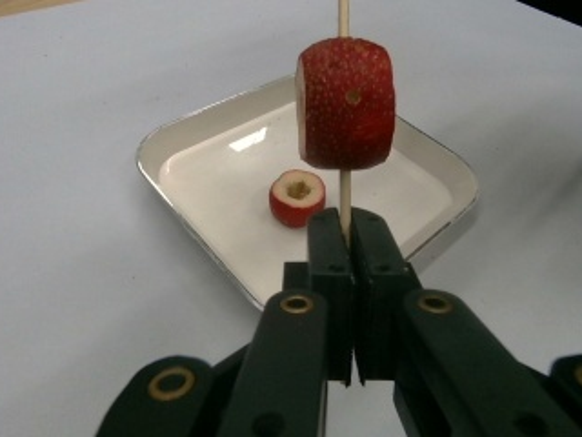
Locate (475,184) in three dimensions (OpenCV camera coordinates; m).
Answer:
(0.103, -0.019, 0.216)

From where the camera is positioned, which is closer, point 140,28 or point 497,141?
point 497,141

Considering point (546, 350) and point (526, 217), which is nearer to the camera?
point (546, 350)

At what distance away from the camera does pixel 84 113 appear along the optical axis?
0.861 feet

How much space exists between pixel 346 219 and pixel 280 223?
112 mm

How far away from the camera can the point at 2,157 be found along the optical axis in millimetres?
232

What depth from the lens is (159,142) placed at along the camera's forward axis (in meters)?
0.228

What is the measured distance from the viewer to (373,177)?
237 mm

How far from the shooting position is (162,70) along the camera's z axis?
0.301 metres

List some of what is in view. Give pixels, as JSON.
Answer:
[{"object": "thin wooden skewer", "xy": [346, 193]}]

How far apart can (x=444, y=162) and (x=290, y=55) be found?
0.168 m

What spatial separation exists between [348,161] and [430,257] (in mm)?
131

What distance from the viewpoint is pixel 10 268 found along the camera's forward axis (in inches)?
7.32

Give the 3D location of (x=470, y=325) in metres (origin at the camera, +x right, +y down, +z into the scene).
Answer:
(0.030, 0.018, 0.064)

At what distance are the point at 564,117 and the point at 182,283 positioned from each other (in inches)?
12.01

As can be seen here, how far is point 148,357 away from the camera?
16.3 cm

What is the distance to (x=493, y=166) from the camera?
0.836 ft
